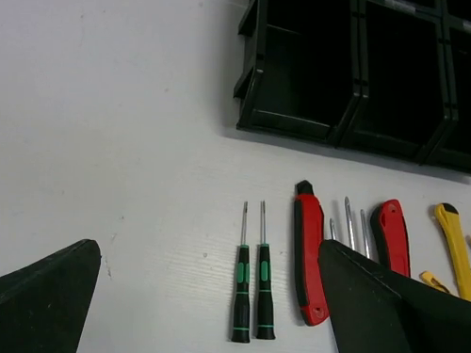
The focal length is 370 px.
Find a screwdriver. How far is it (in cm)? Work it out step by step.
Pixel: (264, 286)
Edges: (265, 201), (265, 339)
Apparent size = 339 − 201 = 138 px
Actual size ≈ 14.4 cm
Depth = focal length × actual size / apparent size = 370 × 14.4 / 138 = 38.6 cm
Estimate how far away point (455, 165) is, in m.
0.461
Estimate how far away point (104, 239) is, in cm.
35.1
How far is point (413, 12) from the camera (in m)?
0.438
